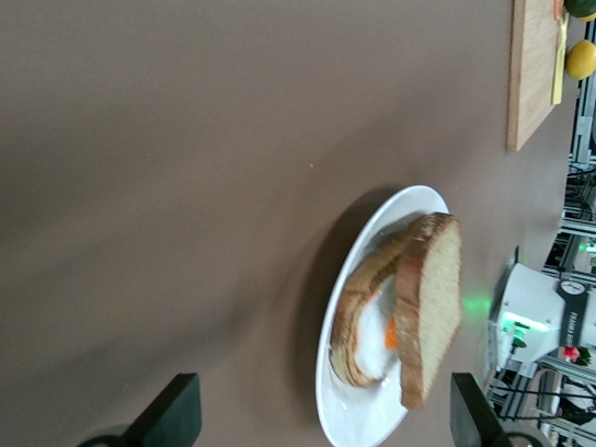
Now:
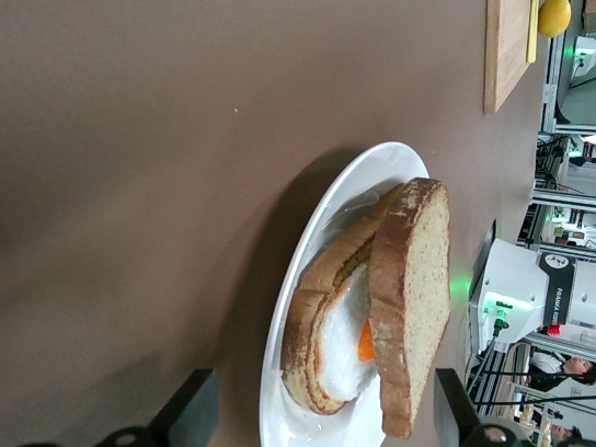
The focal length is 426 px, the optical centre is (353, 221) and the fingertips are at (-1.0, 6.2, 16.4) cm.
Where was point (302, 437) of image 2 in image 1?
[340, 403]
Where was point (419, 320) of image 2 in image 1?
[432, 319]
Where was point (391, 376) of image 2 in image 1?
[408, 359]
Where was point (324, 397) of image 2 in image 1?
[358, 372]
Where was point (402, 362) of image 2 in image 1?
[417, 347]
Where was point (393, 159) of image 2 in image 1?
[420, 197]
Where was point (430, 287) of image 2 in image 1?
[442, 296]
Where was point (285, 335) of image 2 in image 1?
[334, 321]
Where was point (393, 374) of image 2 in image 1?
[410, 357]
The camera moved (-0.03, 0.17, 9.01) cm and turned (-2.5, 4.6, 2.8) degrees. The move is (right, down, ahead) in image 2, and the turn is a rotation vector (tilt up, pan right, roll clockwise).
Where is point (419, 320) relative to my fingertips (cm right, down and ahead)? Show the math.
Same point in image 1: (432, 319)
Lens distortion: small
Without the rotation = (432, 319) rotated by (2.5, -4.6, -2.8) degrees = (401, 296)
Shift in y = 296 - 320 = -24 px
Pixels from centre = 296 - 221 = 75 px
Depth = (focal length * move down - pixels from centre * move ahead) / shift = (426 * 0.17 - 75 * 9.01) / (-24) = (72.42 - 675.75) / (-24) = -603.33 / (-24) = 25.1 cm
Right of the camera = (x - centre x) * depth / focal length = (419 - 353) * 25.1 / 426 = 3.9 cm
Down from the camera = (y - centre y) * depth / focal length = (320 - 221) * 25.1 / 426 = 5.8 cm
Offset = (right, down, depth) - fingertips = (3.9, 5.8, 25.1) - (-1.0, 6.2, 16.4) = (4.9, -0.4, 8.7) cm
If I closed now, would that point be between the fingertips? no
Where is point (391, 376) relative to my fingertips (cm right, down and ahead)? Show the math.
Same point in image 1: (408, 359)
Lens distortion: small
Without the rotation = (408, 359) rotated by (2.5, -4.6, -2.8) degrees = (379, 336)
Shift in y = 336 - 376 = -40 px
Pixels from centre = 336 - 221 = 115 px
Depth = (focal length * move down - pixels from centre * move ahead) / shift = (426 * 0.17 - 115 * 9.01) / (-40) = (72.42 - 1036.15) / (-40) = -963.73 / (-40) = 24.1 cm
Right of the camera = (x - centre x) * depth / focal length = (391 - 353) * 24.1 / 426 = 2.1 cm
Down from the camera = (y - centre y) * depth / focal length = (376 - 221) * 24.1 / 426 = 8.8 cm
Offset = (right, down, depth) - fingertips = (2.1, 8.8, 24.1) - (-1.0, 6.2, 16.4) = (3.1, 2.6, 7.7) cm
If I closed now, would that point be between the fingertips? no
